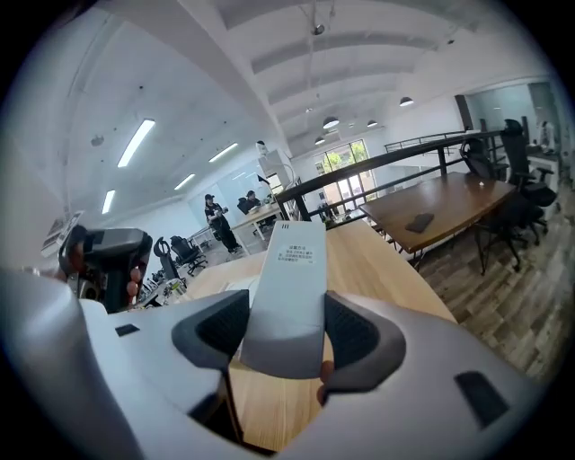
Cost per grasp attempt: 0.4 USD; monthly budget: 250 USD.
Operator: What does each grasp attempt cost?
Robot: Each grasp attempt costs 0.4 USD.
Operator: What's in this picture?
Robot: A wide fisheye view of a bright office with wooden tables, black chairs and a few people in the background, with a pale rectangular box between two dark gripper fingers in front.
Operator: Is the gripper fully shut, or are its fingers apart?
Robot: The fingers are apart, with a pale box between them.
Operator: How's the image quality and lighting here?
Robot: It's brightly lit but a bit soft, with strong fisheye distortion and dark corners.
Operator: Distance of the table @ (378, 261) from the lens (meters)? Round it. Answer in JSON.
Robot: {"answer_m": 0.4}
